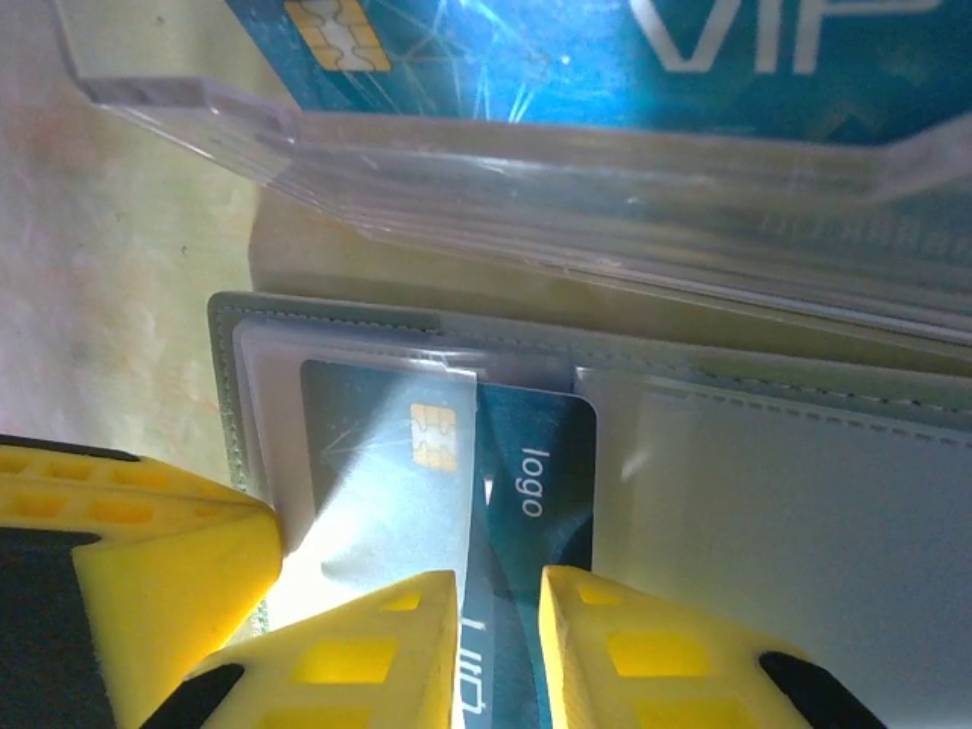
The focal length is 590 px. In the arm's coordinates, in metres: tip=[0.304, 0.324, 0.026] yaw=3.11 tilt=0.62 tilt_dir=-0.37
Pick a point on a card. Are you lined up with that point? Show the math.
Card: pixel (524, 532)
Going straight down, the gripper lands at: (512, 586)
Offset right in the picture ≈ 0.002 m
Offset up in the picture ≈ 0.011 m
Picture right, in the arm's axes = (cos(yaw), sin(yaw)) = (cos(3.11), sin(3.11)) = (-1.000, 0.032)
Picture up, in the arm's axes = (-sin(yaw), cos(yaw)) = (-0.032, -1.000)
Move = offset right × picture right + offset up × picture up = 0.002 × (-1.000, 0.032) + 0.011 × (-0.032, -1.000) = (-0.002, -0.011) m
Goal = tip + move = (0.304, 0.324) + (-0.002, -0.011) = (0.302, 0.313) m
Length of the move = √((-0.002)² + (-0.011)²) = 0.011 m
Lined up (within 0.02 m)? 0.011 < 0.02, so yes
